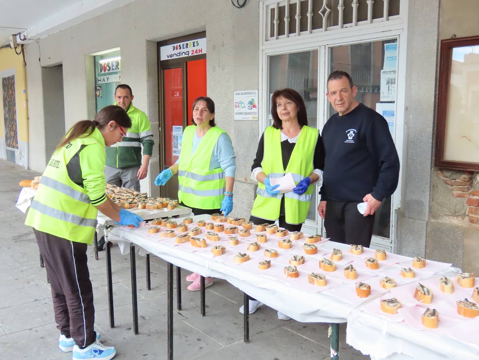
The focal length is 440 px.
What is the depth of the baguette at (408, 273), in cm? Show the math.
Edge pixels: (400, 273), (415, 273)
Actual span ≈ 6.8 cm
Span in the image = 415 - 400 = 15 px
Depth = focal length * actual span / span in the image = 440 * 6.8 / 15 = 199.5 cm
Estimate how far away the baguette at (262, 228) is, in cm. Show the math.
Edge pixels: (254, 227), (268, 225)
Actual span ≈ 9.2 cm
Span in the image = sqrt((268 - 254)^2 + (227 - 225)^2) = 14 px
Depth = focal length * actual span / span in the image = 440 * 9.2 / 14 = 289.1 cm
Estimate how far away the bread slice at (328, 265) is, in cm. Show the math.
Edge pixels: (319, 265), (335, 265)
Actual span ≈ 8.2 cm
Span in the image = 335 - 319 = 16 px
Depth = focal length * actual span / span in the image = 440 * 8.2 / 16 = 225.5 cm
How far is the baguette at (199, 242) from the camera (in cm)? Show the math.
Edge pixels: (189, 240), (206, 244)
Actual span ≈ 10.2 cm
Span in the image = sqrt((206 - 189)^2 + (244 - 240)^2) = 17 px
Depth = focal length * actual span / span in the image = 440 * 10.2 / 17 = 264.0 cm
